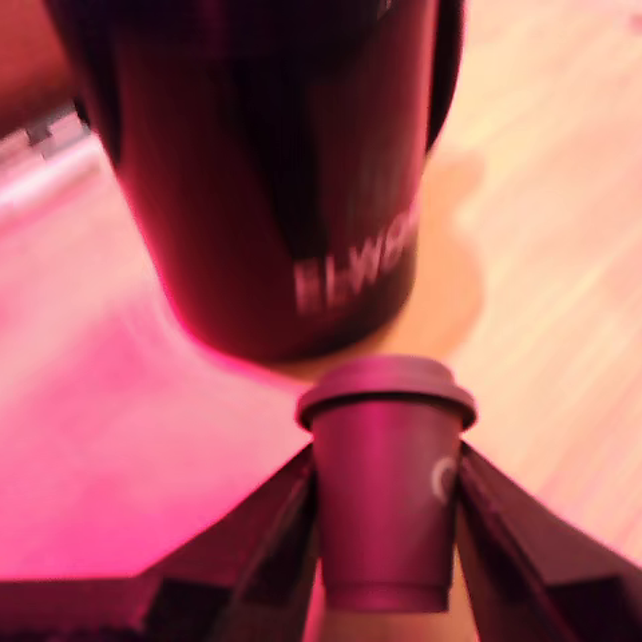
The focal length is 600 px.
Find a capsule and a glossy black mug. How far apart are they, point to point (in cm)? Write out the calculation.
Capsule: at (387, 495), depth: about 9.8 cm
Glossy black mug: at (269, 174), depth: about 12.2 cm
Gap across the image: about 6.3 cm
Depth gap = 12.2 - 9.8 = 2.4 cm
Straight-line distance = sqrt(gap across the image^2 + depth gap^2) = sqrt(6.3^2 + 2.4^2) = 6.7 cm
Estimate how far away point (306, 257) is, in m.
0.142
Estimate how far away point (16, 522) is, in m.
0.149
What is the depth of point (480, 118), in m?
0.246
